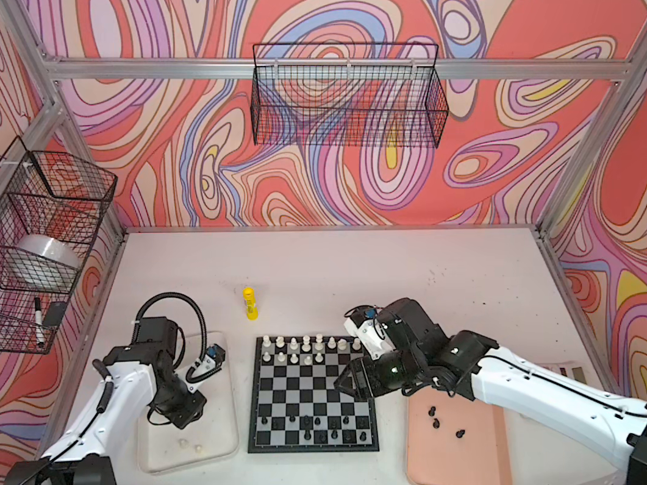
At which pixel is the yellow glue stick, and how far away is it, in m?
(252, 311), 1.027 m
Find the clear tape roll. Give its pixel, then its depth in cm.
(54, 253), 72.9 cm
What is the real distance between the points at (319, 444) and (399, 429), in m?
0.165
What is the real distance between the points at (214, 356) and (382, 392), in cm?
30.4
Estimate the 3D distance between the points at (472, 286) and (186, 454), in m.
0.765
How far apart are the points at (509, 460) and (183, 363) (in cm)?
62.0
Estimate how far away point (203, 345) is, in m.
0.796
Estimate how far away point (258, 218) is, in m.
1.251
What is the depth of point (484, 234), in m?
1.271
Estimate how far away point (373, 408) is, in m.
0.888
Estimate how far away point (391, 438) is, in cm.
87.3
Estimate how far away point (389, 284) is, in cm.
112.1
